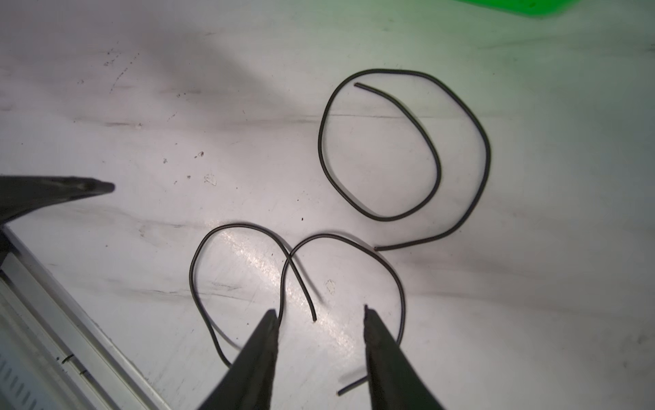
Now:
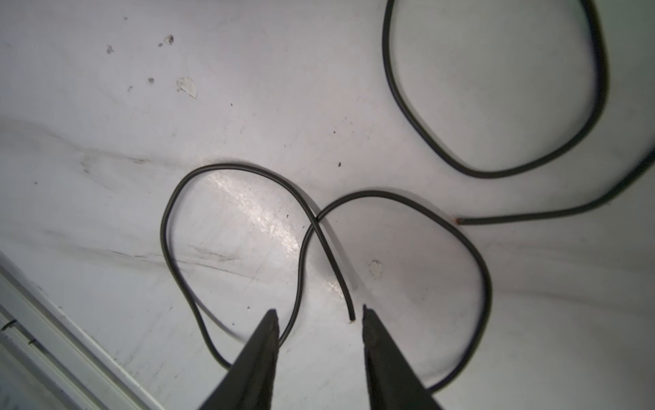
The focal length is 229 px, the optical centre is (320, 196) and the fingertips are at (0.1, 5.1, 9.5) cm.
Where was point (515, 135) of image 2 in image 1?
[399, 195]
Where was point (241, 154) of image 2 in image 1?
[242, 217]
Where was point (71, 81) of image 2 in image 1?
[139, 180]
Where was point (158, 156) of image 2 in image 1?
[190, 222]
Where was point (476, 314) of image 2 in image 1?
[398, 312]
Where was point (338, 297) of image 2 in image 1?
[307, 309]
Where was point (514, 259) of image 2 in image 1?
[414, 271]
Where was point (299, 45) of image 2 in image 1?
[275, 153]
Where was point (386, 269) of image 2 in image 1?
[337, 285]
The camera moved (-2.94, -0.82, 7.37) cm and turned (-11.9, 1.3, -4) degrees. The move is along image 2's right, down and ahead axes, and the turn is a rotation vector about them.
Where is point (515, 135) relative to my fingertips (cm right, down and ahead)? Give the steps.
In image 1: (399, 195)
Lens distortion: small
With the camera's turn undone = (399, 195) rotated by (11.9, -1.3, 4) degrees = (396, 152)
Disparity in x = 396 − 515 = -119 px
Pixels from centre = 396 − 320 = 76 px
Depth = (focal length × move right − pixels from centre × move ahead) ÷ disparity = (229 × (-2.94) − 76 × 7.37) ÷ (-119) = (-673.26 − 560.12) ÷ (-119) = -1233.38 ÷ (-119) = 10.4 cm
Right of the camera = (x − centre x) × depth ÷ focal length = (515 − 320) × 10.4 ÷ 229 = 8.9 cm
Down from the camera = (y − centre y) × depth ÷ focal length = (135 − 196) × 10.4 ÷ 229 = -2.8 cm
Offset = (right, down, depth) − fingertips = (8.9, -2.8, 10.4) − (0.1, 5.1, 9.5) = (8.8, -7.9, 0.9) cm
Between the fingers? no
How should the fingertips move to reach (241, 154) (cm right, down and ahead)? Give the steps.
In image 1: (242, 217)
Lens distortion: small
With the camera's turn undone = (242, 217) rotated by (11.9, -1.3, 4) degrees = (236, 163)
Disparity in y = 163 − 154 = 9 px, too small to triangulate
Depth ≈ 12.6 cm
Right of the camera = (x − centre x) × depth ÷ focal length = (241 − 320) × 12.6 ÷ 229 = -4.3 cm
Down from the camera = (y − centre y) × depth ÷ focal length = (154 − 196) × 12.6 ÷ 229 = -2.3 cm
Offset = (right, down, depth) − fingertips = (-4.3, -2.3, 12.6) − (0.1, 5.1, 9.5) = (-4.4, -7.4, 3.1) cm
Between the fingers? no
